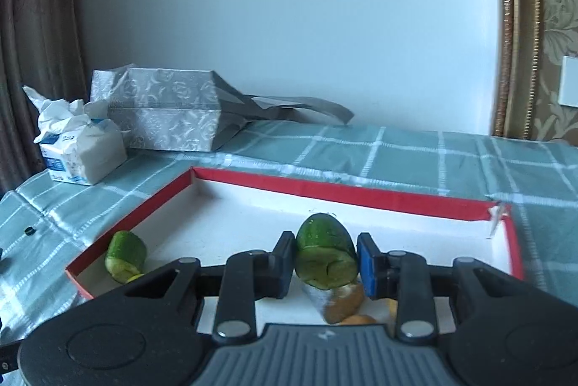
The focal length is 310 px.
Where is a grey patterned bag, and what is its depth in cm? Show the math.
Position in the image: (169, 110)
Edges: (218, 147), (223, 79)
Span in the image = √((223 − 218)² + (147 − 79)²) = 68 px
Actual span ≈ 9.7 cm
Depth = focal length × actual span ÷ span in the image = 310 × 9.7 ÷ 68 = 44.2 cm
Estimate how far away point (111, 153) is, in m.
0.397
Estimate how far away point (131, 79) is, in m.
0.430
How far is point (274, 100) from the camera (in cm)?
53.3
